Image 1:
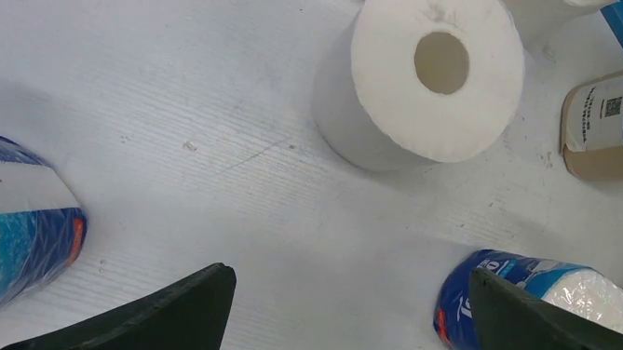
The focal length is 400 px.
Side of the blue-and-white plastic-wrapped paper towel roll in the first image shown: left.
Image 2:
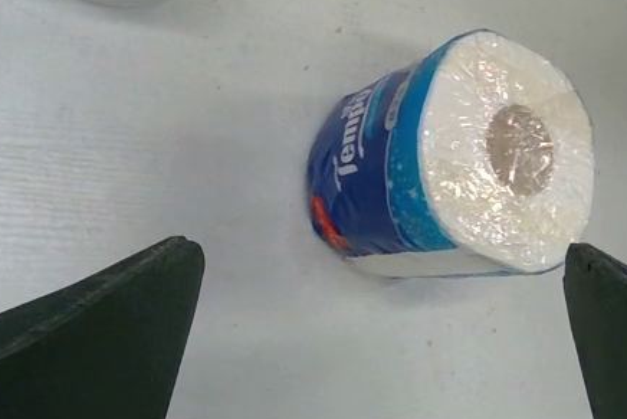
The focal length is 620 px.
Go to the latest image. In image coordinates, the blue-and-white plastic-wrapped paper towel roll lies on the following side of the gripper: right.
